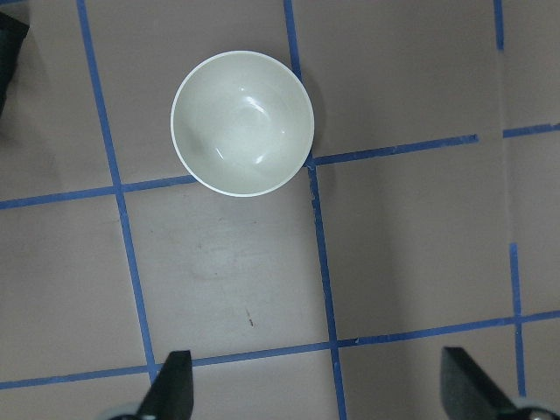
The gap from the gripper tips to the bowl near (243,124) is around 379 millimetres.
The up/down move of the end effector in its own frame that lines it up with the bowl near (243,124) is 125 millimetres up.
